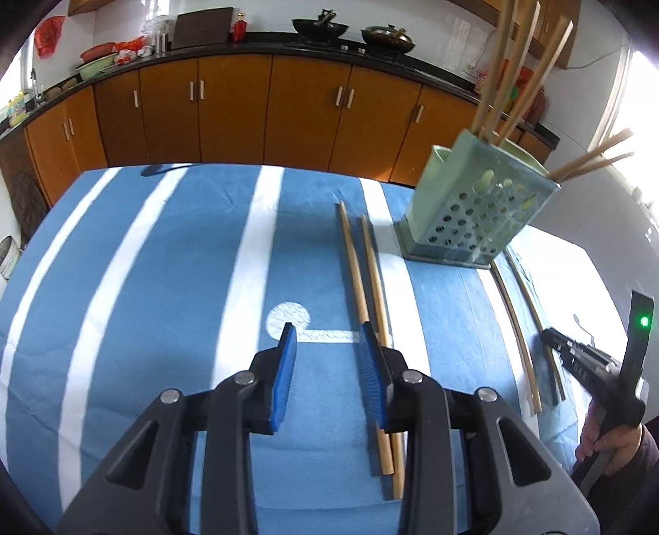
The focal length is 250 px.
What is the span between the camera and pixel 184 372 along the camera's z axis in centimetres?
14.3

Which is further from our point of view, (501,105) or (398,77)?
(398,77)

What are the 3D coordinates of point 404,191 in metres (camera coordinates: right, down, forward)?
(0.108, -0.111, 0.340)

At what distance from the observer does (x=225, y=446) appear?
0.046 metres

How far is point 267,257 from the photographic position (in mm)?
221

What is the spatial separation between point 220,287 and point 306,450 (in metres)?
0.138

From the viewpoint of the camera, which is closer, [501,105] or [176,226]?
[501,105]

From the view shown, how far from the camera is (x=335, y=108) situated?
3.636 feet

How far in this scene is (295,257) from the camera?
0.226m

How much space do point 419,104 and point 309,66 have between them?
0.603m

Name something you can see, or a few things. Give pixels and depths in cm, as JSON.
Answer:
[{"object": "pale green perforated holder", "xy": [474, 214], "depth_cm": 20.4}, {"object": "blue-and-white striped cloth", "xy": [165, 309], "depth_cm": 16.8}]

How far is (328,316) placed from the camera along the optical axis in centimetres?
19.6

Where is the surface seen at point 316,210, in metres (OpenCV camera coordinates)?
(-0.014, -0.063, 0.273)

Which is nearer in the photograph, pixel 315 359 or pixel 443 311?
pixel 315 359

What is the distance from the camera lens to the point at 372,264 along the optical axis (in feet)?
0.766

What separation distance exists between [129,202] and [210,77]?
3.749 ft

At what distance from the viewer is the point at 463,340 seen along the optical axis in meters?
0.203

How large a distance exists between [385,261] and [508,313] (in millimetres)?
164
